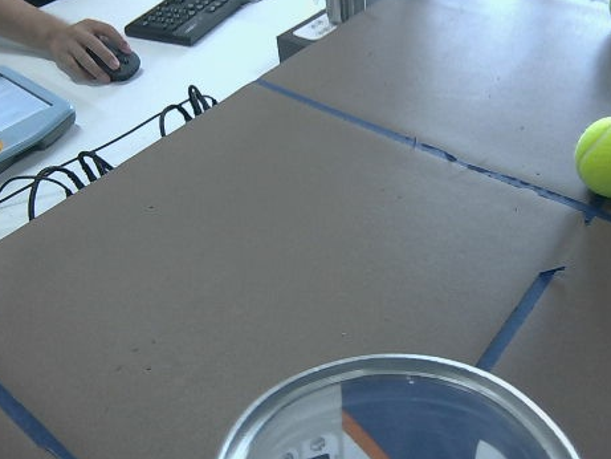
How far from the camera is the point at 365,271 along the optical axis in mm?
486

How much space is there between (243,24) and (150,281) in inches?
27.15

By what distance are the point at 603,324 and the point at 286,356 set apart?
224 millimetres

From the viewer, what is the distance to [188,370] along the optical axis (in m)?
0.435

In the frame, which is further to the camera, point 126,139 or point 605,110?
point 126,139

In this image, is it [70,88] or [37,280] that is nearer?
[37,280]

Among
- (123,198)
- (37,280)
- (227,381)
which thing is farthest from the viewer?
(123,198)

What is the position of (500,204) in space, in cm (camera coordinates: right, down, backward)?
(16.9, -2.1, -52.6)

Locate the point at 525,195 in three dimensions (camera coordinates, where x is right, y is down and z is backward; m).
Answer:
(0.193, -0.030, -0.531)

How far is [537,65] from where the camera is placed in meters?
0.692

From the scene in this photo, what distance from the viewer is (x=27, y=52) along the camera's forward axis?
1.062 m

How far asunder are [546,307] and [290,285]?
19.2 cm

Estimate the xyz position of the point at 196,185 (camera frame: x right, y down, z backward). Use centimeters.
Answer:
(-10.2, -4.2, -58.6)

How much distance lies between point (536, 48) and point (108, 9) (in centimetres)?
81.1

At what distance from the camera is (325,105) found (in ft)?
2.202

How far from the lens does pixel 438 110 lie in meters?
0.642

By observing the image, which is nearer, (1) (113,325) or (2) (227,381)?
(2) (227,381)

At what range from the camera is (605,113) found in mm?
610

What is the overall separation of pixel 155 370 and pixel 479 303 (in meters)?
0.236

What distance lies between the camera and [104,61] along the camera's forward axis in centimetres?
95.9

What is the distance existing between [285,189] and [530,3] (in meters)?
0.485

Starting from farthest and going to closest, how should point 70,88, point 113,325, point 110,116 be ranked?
point 70,88 > point 110,116 > point 113,325

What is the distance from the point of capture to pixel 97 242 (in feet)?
1.778
